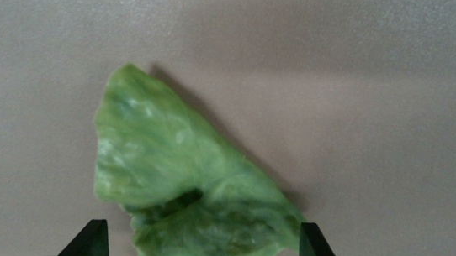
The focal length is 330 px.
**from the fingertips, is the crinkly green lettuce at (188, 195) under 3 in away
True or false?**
true

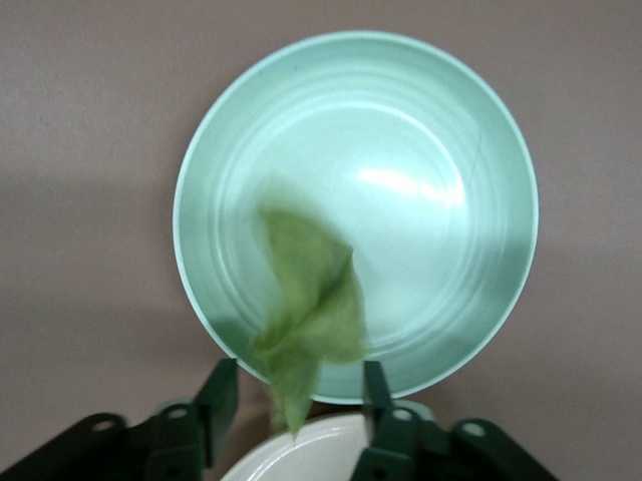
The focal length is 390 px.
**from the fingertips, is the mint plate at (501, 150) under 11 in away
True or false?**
true

